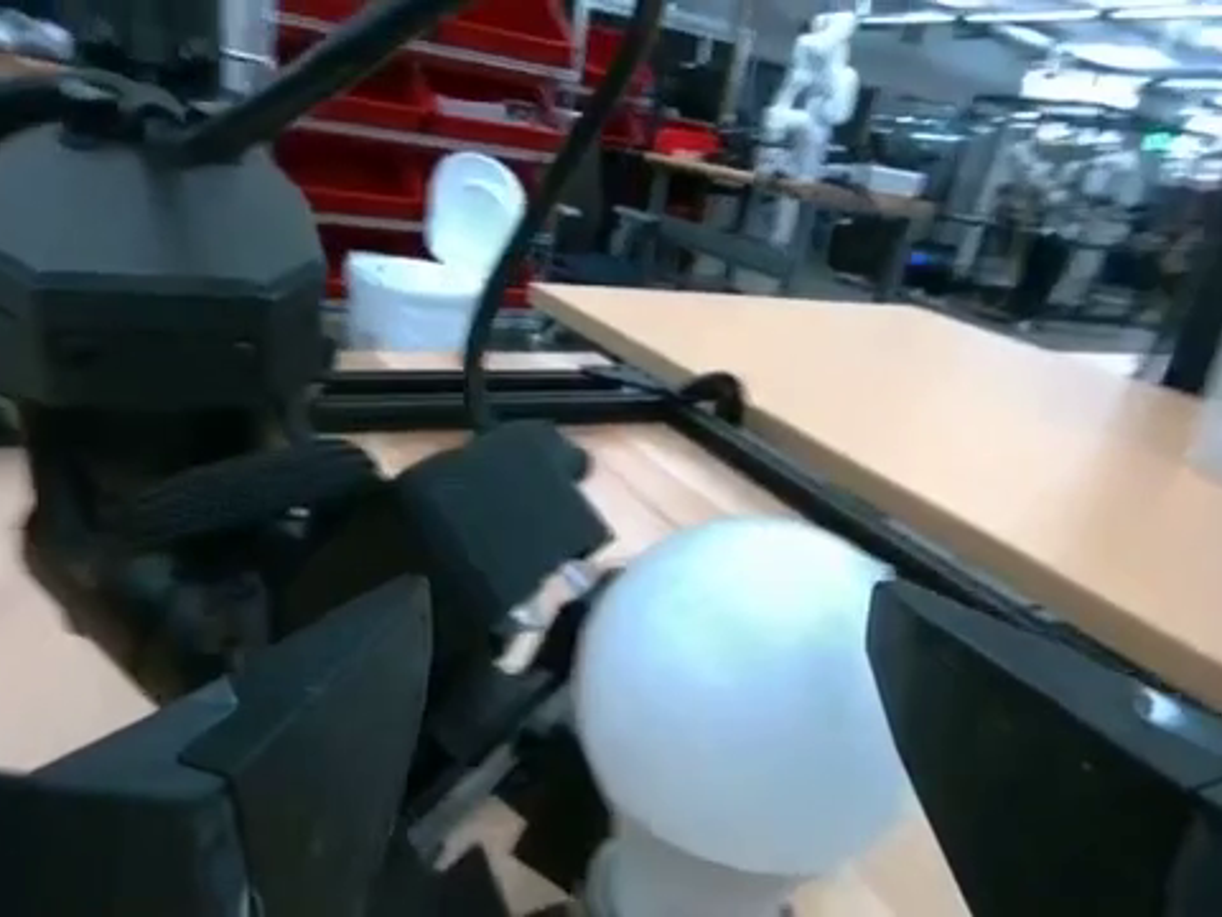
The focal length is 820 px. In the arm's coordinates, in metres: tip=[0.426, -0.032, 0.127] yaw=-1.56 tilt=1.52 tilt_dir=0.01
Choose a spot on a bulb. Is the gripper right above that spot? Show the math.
Bulb: at (731, 722)
Going straight down, the gripper lands at: (609, 779)
Error right in the image ≈ 0.016 m
Error up in the image ≈ 0.003 m
Image right, in the arm's axes = (cos(yaw), sin(yaw)) = (cos(-1.56), sin(-1.56)) = (0.011, -1.000)
Image up, in the arm's axes = (-sin(yaw), cos(yaw)) = (1.000, 0.011)
Move = error right × image right + error up × image up = 0.016 × (0.011, -1.000) + 0.003 × (1.000, 0.011) = (0.003, -0.016) m
Target = tip + move = (0.426, -0.032) + (0.003, -0.016) = (0.429, -0.048) m
Length of the move = √(0.003² + (-0.016)²) = 0.016 m
Lined up (within 0.02 m)? 0.016 < 0.02, so yes
